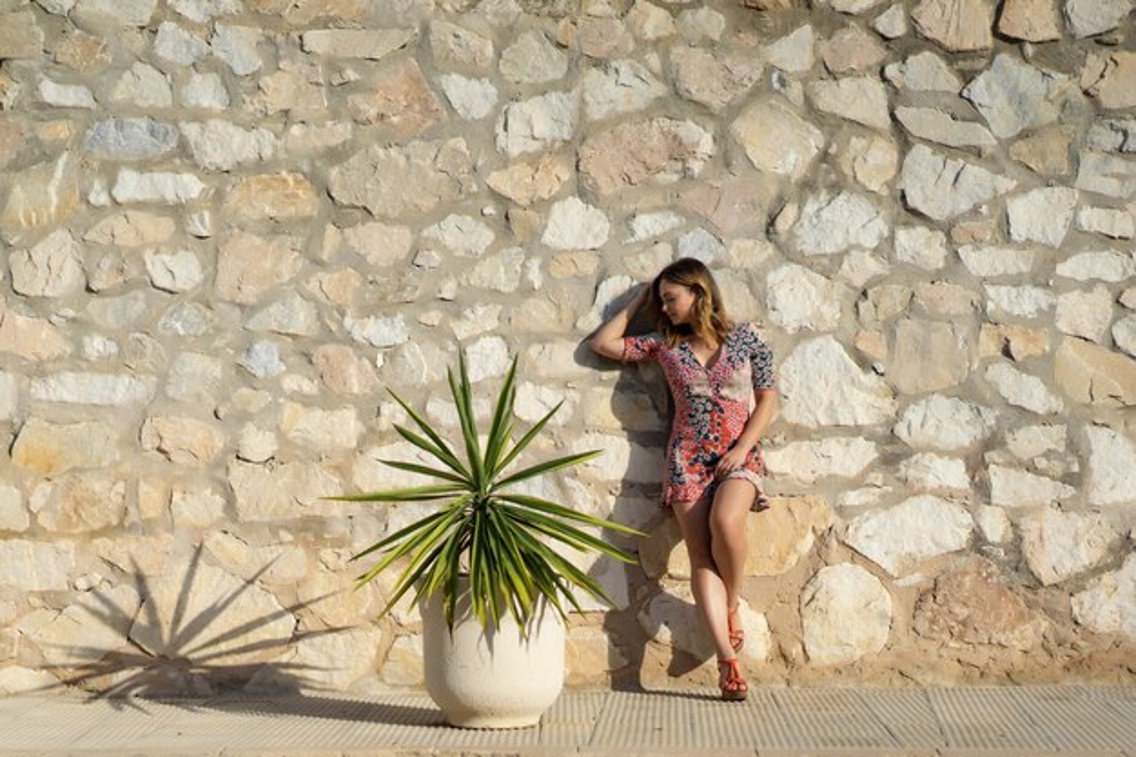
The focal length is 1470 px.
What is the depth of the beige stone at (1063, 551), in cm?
513.7
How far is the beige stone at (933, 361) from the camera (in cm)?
521.1
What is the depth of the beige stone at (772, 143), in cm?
528.9
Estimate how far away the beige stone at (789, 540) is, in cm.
516.8
